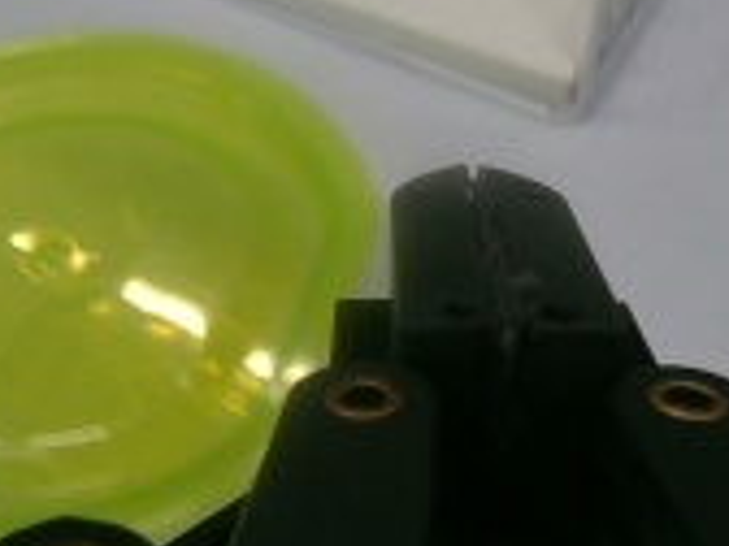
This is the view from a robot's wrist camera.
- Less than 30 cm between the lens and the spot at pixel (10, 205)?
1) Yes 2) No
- 1
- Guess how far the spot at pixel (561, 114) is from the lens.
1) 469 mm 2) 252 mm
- 2
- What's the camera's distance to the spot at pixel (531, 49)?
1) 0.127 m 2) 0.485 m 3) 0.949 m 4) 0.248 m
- 4
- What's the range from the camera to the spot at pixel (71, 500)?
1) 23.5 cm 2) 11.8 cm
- 2
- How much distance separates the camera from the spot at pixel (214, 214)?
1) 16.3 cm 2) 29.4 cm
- 1
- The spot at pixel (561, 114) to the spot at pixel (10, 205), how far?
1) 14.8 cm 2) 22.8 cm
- 1
